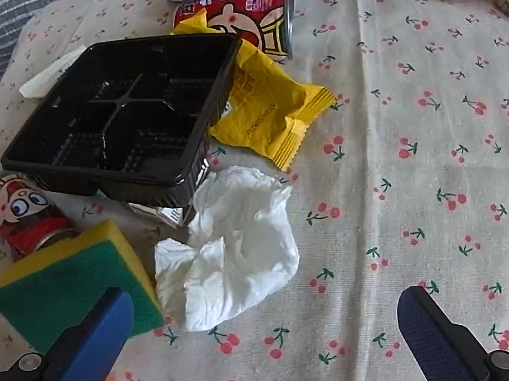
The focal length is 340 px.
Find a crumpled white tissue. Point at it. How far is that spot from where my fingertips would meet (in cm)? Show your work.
Where the fingertips would meet: at (269, 289), depth ~ 12.9 cm
Crumpled white tissue: at (235, 248), depth ~ 17.6 cm
Ahead = object depth - fingertip depth = 17.6 - 12.9 = 4.7 cm
Right of the fingertips ~ -1.7 cm
Down from the fingertips ~ -0.9 cm
Straight-line distance = sqrt(ahead**2 + right**2 + down**2) = sqrt(4.7**2 + (-1.7)**2 + (-0.9)**2) = 5.1 cm
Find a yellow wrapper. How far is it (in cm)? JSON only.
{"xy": [270, 110], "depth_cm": 19.9}
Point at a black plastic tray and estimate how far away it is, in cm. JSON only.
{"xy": [122, 116], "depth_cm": 16.9}
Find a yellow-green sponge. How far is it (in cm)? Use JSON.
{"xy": [70, 283], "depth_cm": 13.8}
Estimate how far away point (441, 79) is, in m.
0.207
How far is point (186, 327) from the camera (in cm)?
17.1
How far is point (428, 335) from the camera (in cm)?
8.6
